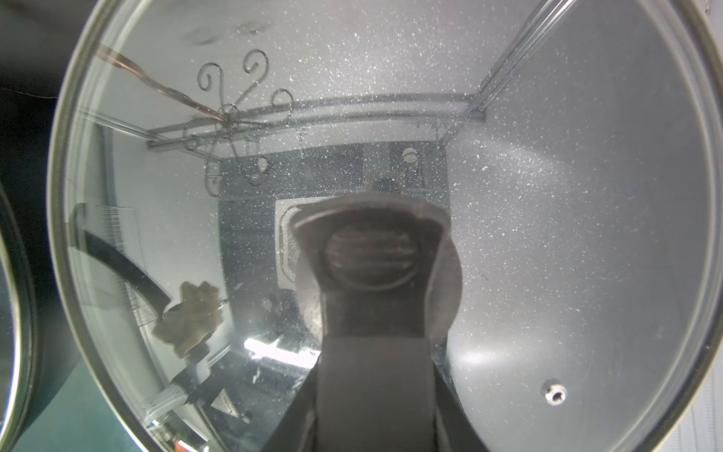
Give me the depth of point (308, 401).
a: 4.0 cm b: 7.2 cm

b

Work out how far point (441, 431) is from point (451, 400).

0.9 cm.

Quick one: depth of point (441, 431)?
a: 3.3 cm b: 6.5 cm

b

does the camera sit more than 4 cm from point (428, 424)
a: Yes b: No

a

